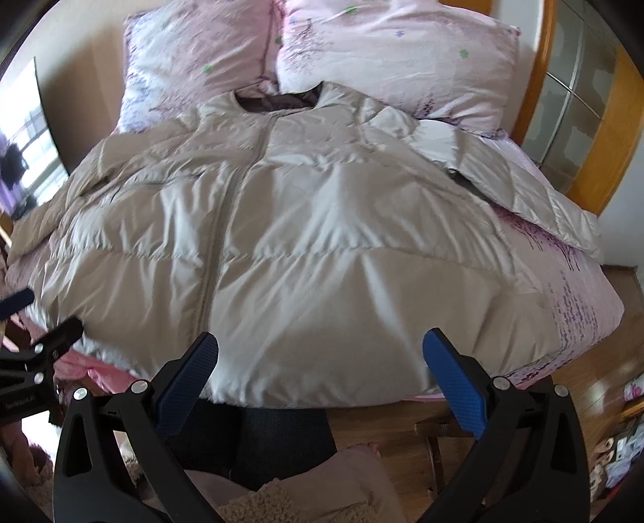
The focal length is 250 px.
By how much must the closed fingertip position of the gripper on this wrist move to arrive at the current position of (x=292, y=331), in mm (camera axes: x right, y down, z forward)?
(-17, 3, 8)

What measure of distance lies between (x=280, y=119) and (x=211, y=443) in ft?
1.69

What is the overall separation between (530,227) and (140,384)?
0.38 metres

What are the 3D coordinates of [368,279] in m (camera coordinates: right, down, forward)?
(0.030, 0.010, 0.149)

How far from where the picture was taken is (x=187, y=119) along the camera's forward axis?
1.234 feet

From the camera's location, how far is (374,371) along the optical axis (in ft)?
0.40

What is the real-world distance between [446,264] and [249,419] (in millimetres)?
339

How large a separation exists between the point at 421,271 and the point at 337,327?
69 mm

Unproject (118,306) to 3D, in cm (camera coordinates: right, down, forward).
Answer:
(-13.2, 2.9, 12.2)

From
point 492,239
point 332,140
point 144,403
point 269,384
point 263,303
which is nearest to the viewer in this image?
point 144,403

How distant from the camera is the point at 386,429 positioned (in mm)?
717

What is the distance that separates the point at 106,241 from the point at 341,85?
455mm

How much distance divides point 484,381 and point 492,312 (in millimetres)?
104

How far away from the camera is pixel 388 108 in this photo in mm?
324

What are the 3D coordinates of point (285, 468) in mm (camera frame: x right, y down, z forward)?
(-45, 271, 239)

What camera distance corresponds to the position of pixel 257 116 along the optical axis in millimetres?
360

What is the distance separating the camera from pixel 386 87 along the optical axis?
367 mm

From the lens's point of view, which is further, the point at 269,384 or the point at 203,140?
the point at 203,140

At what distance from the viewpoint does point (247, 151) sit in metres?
0.27

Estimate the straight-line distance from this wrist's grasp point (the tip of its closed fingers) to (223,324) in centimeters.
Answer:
5.9

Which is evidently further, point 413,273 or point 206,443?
point 206,443

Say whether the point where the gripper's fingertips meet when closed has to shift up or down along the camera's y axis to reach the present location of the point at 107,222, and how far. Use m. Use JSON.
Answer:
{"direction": "up", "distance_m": 0.072}

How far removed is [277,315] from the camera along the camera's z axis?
5.50 inches

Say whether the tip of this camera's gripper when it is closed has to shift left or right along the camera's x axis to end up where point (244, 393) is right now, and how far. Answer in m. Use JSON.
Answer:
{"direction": "left", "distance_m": 0.042}

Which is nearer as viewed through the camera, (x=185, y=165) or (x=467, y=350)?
(x=467, y=350)

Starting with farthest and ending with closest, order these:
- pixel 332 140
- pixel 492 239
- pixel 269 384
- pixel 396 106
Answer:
pixel 396 106 > pixel 332 140 > pixel 492 239 > pixel 269 384

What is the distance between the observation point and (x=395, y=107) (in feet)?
1.14
